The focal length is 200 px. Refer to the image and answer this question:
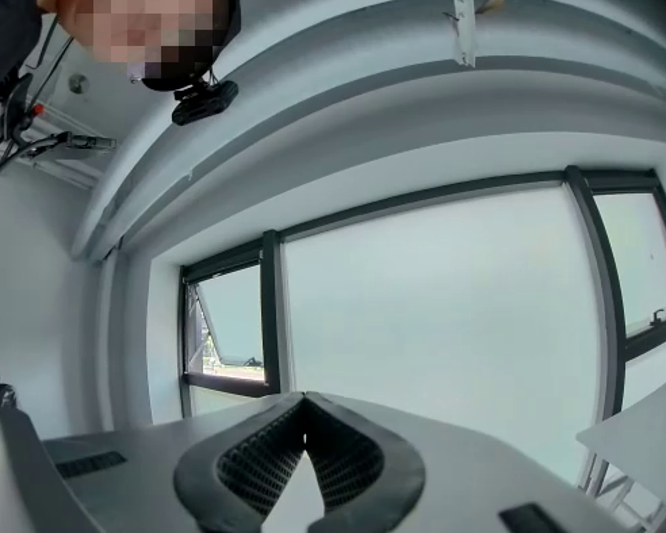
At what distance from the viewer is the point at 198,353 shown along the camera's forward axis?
1.293 meters

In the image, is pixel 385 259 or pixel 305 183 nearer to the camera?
pixel 305 183

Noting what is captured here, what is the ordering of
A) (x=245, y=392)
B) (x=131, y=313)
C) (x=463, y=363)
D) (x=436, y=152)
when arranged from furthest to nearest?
(x=131, y=313)
(x=245, y=392)
(x=463, y=363)
(x=436, y=152)

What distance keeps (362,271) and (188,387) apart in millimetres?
1481

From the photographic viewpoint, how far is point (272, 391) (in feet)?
2.868

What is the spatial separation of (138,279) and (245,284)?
3.103 feet

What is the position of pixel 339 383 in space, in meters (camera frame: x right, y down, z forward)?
(0.040, 0.555, 0.886)

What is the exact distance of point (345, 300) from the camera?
973 mm

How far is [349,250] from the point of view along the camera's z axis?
1.026 meters

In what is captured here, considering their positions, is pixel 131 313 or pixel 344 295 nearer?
pixel 344 295

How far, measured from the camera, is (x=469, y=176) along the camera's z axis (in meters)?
0.808

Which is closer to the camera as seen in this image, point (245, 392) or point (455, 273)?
point (455, 273)

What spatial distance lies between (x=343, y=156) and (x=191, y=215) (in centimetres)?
92.4

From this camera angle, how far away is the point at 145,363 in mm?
949

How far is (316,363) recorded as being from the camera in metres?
0.945

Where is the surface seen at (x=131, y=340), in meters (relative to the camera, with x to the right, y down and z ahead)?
(-1.554, 0.546, 1.079)

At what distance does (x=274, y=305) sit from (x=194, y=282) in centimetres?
80.8

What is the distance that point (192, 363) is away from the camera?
1220 millimetres

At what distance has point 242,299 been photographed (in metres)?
1.280

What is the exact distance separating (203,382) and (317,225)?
49.51 inches

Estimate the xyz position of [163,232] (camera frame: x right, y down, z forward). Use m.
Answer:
(-1.181, -0.275, 1.155)

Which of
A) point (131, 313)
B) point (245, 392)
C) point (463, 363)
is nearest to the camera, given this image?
point (463, 363)

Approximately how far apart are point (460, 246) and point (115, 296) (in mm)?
2549
